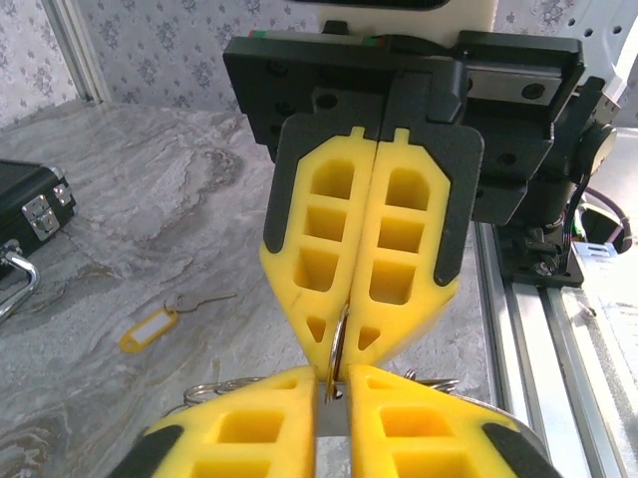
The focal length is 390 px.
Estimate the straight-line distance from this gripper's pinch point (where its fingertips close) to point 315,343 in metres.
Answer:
0.011

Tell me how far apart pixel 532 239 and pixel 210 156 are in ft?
1.358

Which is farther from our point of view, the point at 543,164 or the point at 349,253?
the point at 543,164

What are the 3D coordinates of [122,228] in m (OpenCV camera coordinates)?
(-0.217, -0.012, 0.418)

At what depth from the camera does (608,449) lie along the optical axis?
24.3 cm

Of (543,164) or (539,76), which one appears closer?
(539,76)

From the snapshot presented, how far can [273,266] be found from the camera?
0.099 m

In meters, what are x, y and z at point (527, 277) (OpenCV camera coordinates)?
(0.185, 0.034, 0.352)

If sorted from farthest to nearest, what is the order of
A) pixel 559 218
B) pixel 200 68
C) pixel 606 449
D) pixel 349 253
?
pixel 200 68 → pixel 559 218 → pixel 606 449 → pixel 349 253

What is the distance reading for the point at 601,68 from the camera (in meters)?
0.300

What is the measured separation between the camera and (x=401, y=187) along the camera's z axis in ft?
0.335

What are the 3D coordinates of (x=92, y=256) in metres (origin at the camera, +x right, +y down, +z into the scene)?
(-0.229, 0.017, 0.384)

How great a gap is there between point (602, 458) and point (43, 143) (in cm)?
73.6

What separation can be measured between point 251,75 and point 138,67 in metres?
0.775

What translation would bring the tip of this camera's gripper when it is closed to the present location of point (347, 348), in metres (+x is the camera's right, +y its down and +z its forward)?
(0.004, -0.009, 0.002)

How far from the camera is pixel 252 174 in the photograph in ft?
1.658

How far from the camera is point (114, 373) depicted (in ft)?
0.933

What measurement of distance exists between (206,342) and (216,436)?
259mm

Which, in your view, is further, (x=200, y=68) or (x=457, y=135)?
(x=200, y=68)

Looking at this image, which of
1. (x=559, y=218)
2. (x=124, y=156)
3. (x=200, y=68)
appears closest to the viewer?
(x=559, y=218)

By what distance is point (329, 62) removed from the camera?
10.7 centimetres

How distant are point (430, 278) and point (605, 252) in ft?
1.280

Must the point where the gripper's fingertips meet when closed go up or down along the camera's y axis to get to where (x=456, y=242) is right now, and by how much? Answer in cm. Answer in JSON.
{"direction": "up", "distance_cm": 3.4}

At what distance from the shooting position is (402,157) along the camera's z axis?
0.098 meters

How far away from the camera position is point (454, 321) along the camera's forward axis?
1.058 feet

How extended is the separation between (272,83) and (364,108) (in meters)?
0.031

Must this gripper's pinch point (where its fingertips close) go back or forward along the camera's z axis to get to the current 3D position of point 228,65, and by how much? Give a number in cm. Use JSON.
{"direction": "forward", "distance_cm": 2.2}
